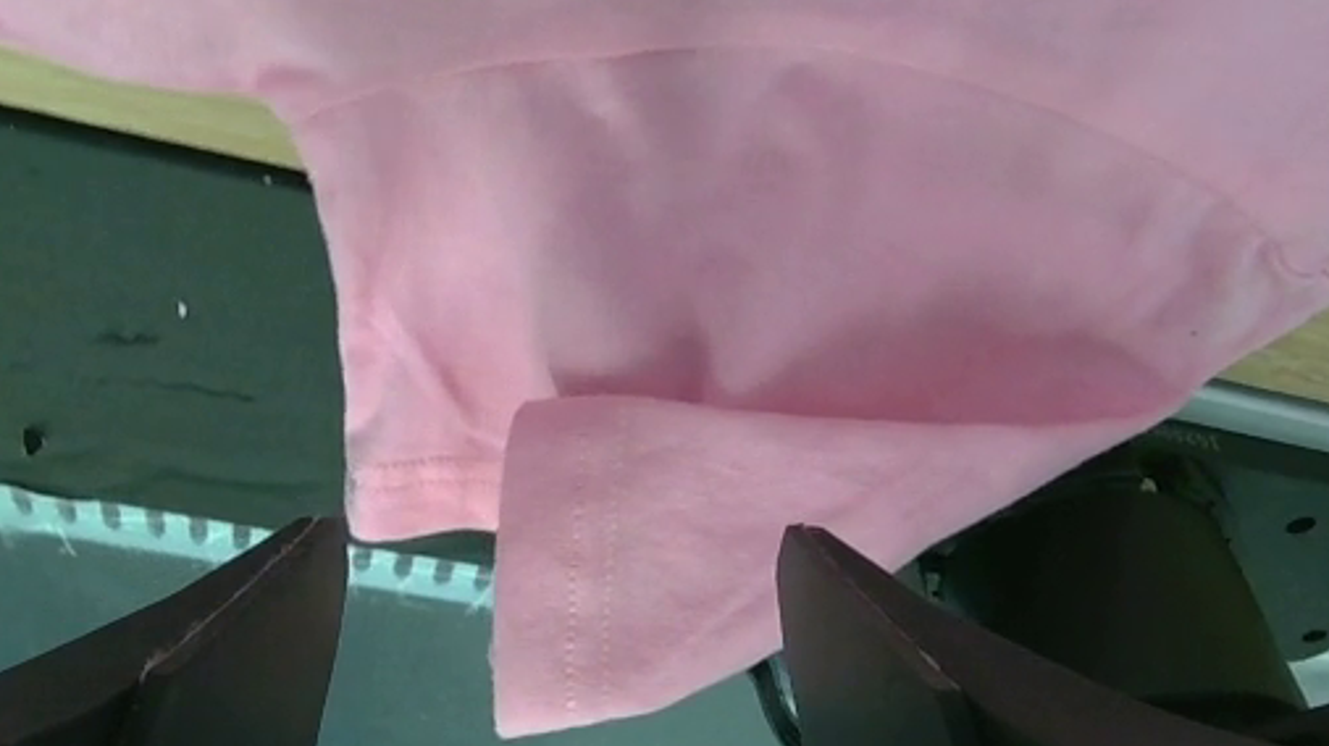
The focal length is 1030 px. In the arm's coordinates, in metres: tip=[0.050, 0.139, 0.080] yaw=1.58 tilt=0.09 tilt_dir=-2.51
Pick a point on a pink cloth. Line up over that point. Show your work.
Pink cloth: at (799, 151)
Spot straight below the gripper: (580, 253)
Offset right in the picture ≈ 0.039 m
Offset up in the picture ≈ 0.020 m
Picture right, in the arm's axes = (cos(yaw), sin(yaw)) = (cos(1.58), sin(1.58)) = (-0.009, 1.000)
Picture up, in the arm's axes = (-sin(yaw), cos(yaw)) = (-1.000, -0.009)
Move = offset right × picture right + offset up × picture up = 0.039 × (-0.009, 1.000) + 0.020 × (-1.000, -0.009) = (-0.020, 0.039) m
Goal = tip + move = (0.050, 0.139) + (-0.020, 0.039) = (0.030, 0.178) m
Length of the move = √((-0.020)² + 0.039²) = 0.044 m
Lined up to begin with (within 0.02 m)? 0.044 ≥ 0.02, so no
